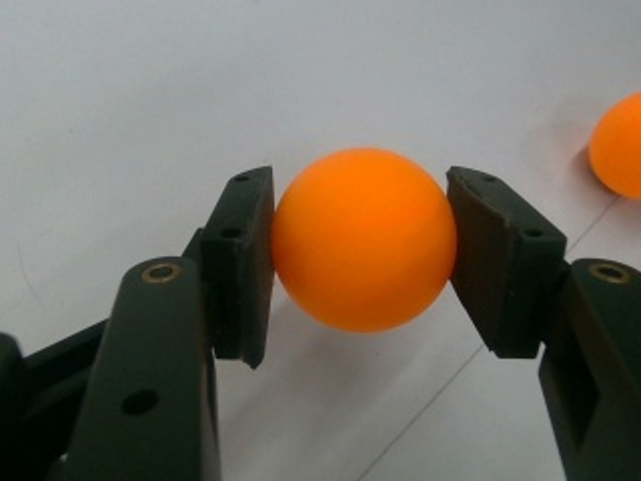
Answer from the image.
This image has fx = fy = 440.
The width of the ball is 40 millimetres.
